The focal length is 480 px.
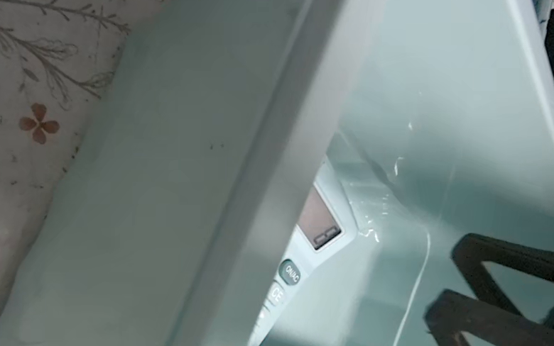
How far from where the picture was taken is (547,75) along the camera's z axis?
19.7 centimetres

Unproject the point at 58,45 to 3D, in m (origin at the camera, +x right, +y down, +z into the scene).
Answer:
(-0.088, -0.047, 0.198)

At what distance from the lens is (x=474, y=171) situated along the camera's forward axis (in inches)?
9.56

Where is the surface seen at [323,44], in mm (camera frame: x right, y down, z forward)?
(8, -21, 92)

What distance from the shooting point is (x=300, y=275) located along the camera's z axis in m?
0.273

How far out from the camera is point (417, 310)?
13.39 inches

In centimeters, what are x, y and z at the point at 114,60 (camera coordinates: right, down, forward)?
(-7.1, -4.4, 21.5)

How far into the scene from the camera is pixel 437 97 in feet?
0.712

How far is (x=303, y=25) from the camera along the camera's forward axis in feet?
0.308

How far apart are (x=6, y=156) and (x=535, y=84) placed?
0.206m

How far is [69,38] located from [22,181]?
0.188 feet

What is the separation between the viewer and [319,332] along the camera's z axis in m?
0.331

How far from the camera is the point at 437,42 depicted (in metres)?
0.189

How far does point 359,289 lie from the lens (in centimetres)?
35.7
